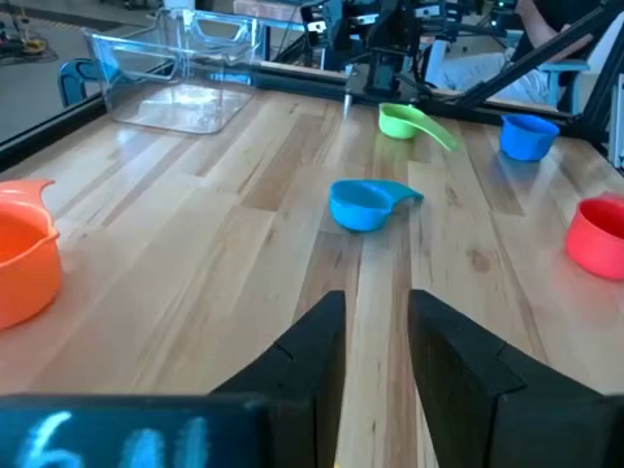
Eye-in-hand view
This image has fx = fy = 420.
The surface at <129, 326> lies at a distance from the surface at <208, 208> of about 6 inches.
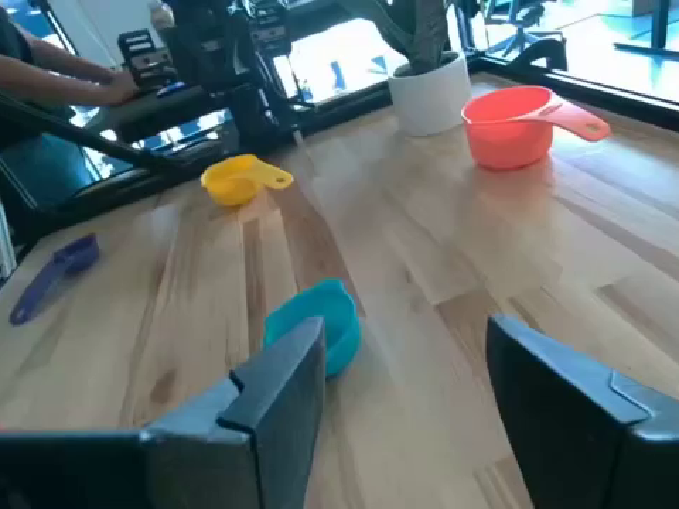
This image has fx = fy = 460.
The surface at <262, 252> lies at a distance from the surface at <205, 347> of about 5 inches.
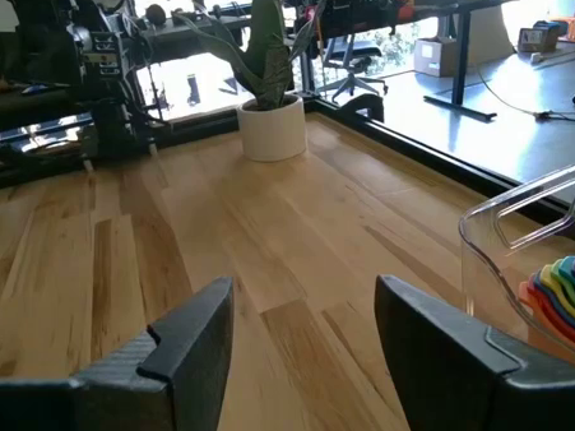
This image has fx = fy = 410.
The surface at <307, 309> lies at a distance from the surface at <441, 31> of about 178 inches.
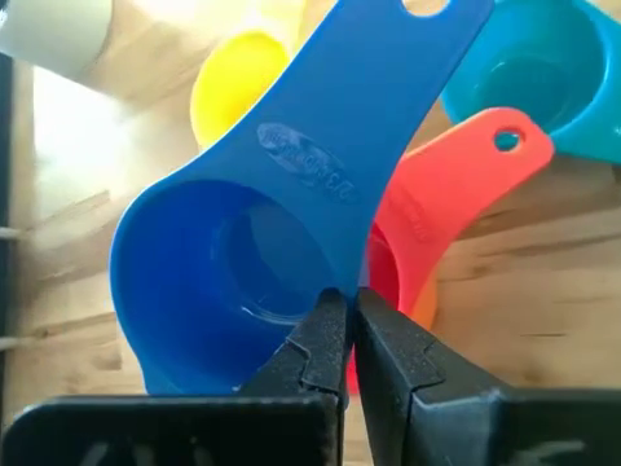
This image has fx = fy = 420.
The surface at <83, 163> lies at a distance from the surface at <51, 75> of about 5 inches.
